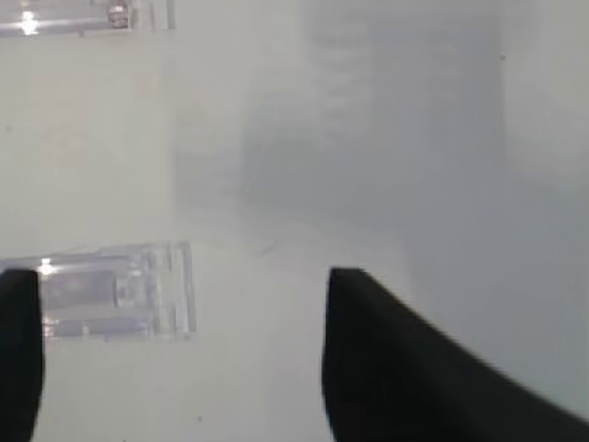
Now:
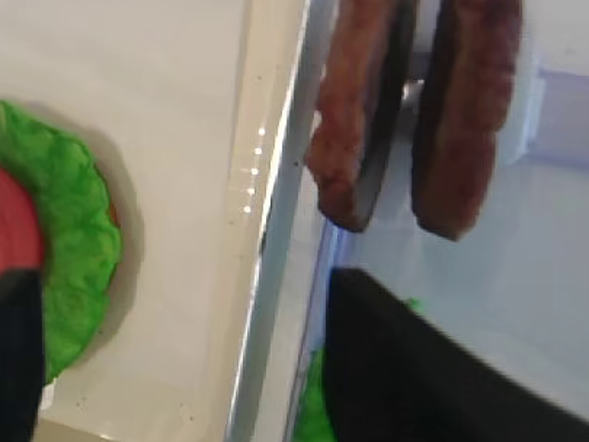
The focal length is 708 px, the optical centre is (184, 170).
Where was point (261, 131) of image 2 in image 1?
out of view
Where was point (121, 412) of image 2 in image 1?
out of view
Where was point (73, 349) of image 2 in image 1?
out of view
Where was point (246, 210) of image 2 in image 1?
out of view
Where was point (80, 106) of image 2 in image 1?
out of view
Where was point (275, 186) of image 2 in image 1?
out of view
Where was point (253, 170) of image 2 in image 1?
out of view
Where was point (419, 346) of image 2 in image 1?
on the gripper
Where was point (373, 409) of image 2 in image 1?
on the gripper
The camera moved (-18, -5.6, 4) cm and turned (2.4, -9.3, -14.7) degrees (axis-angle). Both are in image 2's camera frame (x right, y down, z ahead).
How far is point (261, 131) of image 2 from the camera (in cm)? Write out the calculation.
In image 1: out of view, so can't triangulate
Depth ≈ 28.5 cm
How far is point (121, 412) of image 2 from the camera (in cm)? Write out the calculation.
In image 1: out of view, so can't triangulate
Depth ≈ 30.1 cm
